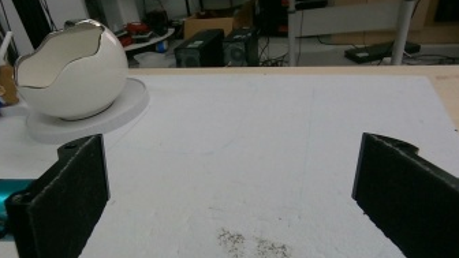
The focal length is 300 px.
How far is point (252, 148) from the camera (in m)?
0.287
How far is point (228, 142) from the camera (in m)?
0.300
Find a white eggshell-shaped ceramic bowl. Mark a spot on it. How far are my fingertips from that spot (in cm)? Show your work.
Where the fingertips would meet: at (223, 154), depth ≈ 11.2 cm
White eggshell-shaped ceramic bowl: at (71, 74), depth ≈ 31.5 cm
Forward = object depth - fingertip depth = 31.5 - 11.2 = 20.3 cm
Right of the fingertips ≈ -14.5 cm
Down from the fingertips ≈ -7.3 cm
Distance = sqrt(forward^2 + right^2 + down^2) = sqrt(20.3^2 + (-14.5)^2 + (-7.3)^2) = 26.0 cm
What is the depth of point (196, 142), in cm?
31.0
